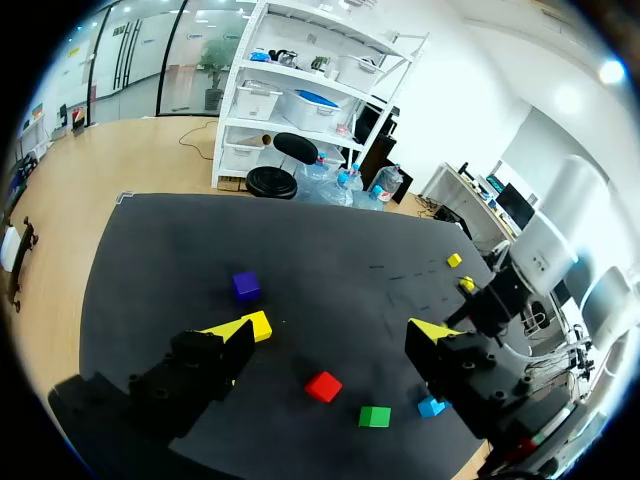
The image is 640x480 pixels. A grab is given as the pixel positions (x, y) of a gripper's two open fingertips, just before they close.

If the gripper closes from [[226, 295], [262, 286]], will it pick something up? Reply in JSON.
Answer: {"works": true}

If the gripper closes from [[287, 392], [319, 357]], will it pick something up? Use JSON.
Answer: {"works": false, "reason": "slips"}

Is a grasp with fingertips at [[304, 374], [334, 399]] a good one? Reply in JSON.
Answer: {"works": true}

